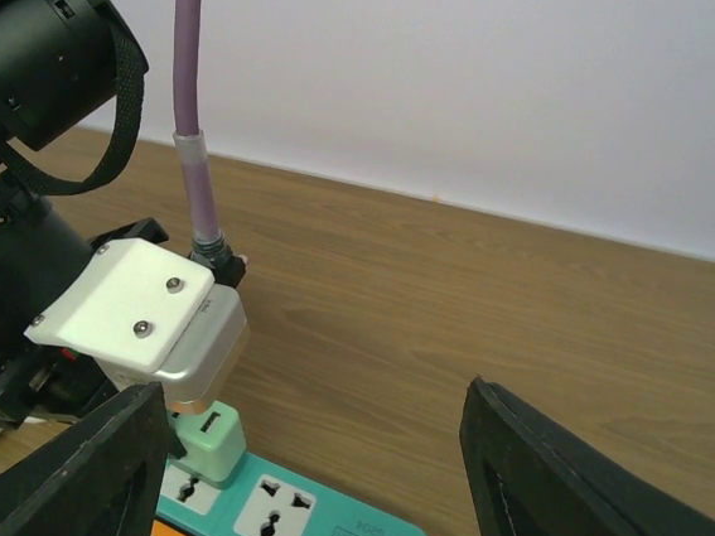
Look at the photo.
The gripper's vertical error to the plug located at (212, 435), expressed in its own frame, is 0.122 m down.
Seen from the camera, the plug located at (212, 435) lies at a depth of 0.244 m.
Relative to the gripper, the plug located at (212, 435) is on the left.
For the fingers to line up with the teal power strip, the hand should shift 0.053 m to the left.
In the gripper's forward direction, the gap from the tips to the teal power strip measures 0.095 m.
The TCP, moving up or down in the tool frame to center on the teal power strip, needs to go 0.168 m down.
